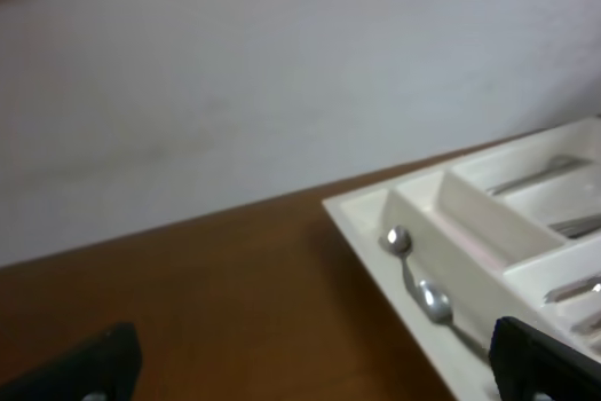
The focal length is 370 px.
Tell me the along-axis distance from the gripper's tips to the white container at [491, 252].
280 mm

Side offset from my fingertips to the white container?
195 mm right

